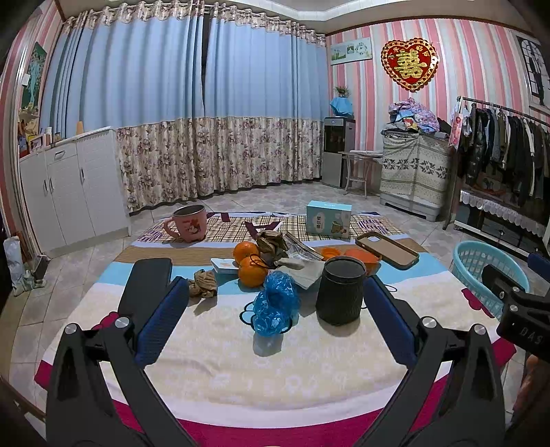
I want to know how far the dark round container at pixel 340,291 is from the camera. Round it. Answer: approx. 24 centimetres
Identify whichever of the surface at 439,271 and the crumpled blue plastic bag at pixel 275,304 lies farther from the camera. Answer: the surface at 439,271
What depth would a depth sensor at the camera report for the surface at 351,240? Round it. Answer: approx. 48 centimetres
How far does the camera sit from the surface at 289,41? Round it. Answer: approx. 227 centimetres
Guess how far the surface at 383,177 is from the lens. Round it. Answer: approx. 218 centimetres
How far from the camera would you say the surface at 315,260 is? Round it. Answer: approx. 37 centimetres
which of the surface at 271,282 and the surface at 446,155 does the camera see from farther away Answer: the surface at 446,155
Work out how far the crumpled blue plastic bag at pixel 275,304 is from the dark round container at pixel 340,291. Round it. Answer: approx. 8 centimetres
